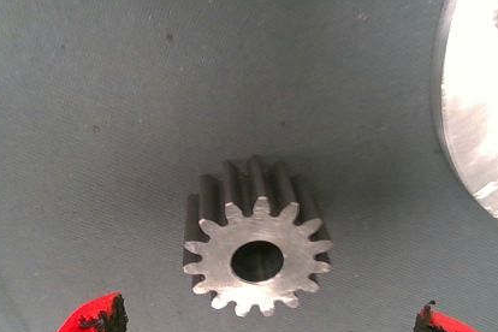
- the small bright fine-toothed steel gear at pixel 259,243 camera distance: 142 mm
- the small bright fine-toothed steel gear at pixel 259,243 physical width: 41 mm
